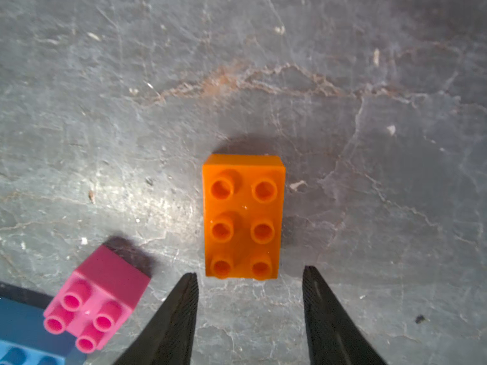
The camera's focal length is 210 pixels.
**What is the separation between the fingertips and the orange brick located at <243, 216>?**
3.5 cm

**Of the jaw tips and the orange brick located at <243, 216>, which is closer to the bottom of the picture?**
the jaw tips

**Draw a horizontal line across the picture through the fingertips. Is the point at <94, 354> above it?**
no

